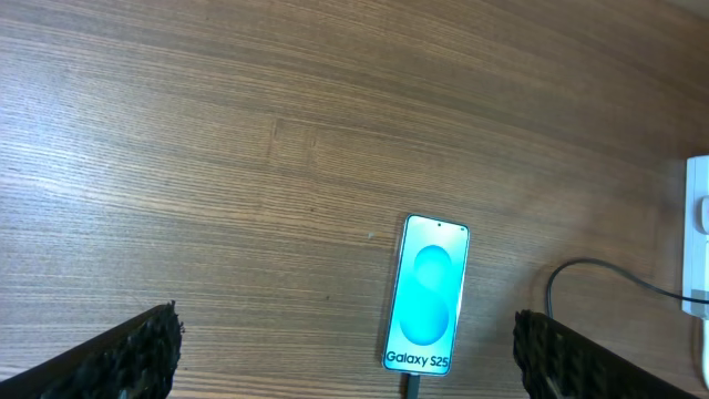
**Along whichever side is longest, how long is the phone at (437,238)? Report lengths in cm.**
I'd say 14.5 cm.

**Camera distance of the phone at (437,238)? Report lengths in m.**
0.351 m.

